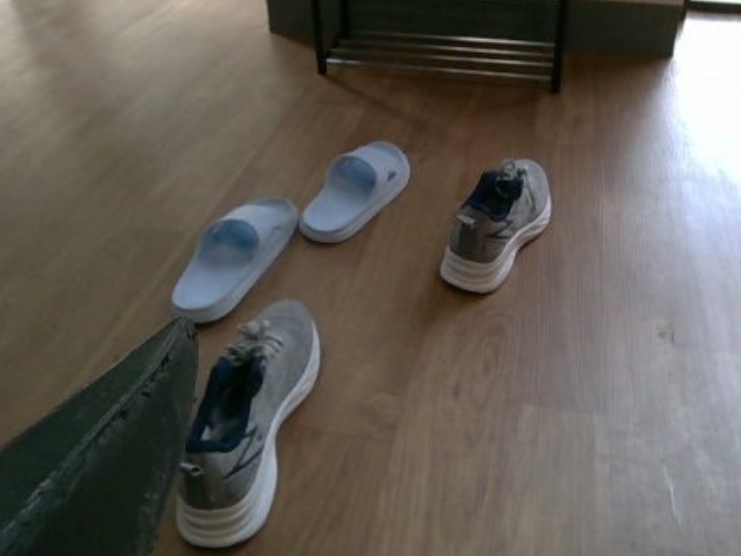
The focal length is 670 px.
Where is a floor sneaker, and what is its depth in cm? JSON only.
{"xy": [261, 376], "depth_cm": 61.5}
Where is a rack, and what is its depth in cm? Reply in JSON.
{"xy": [527, 54], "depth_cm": 150.8}
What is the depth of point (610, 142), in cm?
117.7
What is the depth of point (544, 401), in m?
0.708
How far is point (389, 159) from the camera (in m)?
1.043
